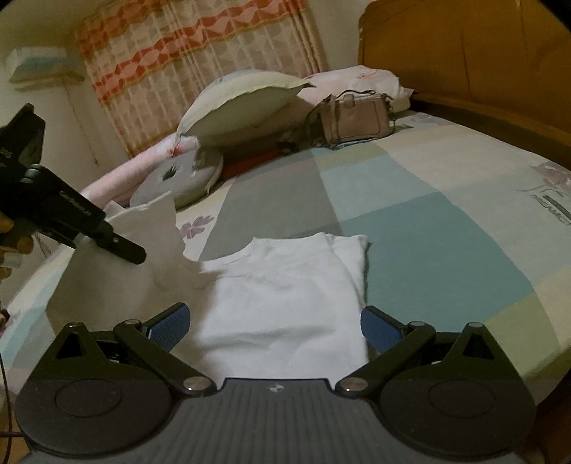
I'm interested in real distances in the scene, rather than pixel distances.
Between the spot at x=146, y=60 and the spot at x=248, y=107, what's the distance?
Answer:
227.9cm
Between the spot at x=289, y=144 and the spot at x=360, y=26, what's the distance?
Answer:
125.1cm
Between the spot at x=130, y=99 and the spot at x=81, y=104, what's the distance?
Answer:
64.3cm
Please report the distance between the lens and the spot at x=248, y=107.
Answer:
71.4cm
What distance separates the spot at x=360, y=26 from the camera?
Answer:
119.0cm
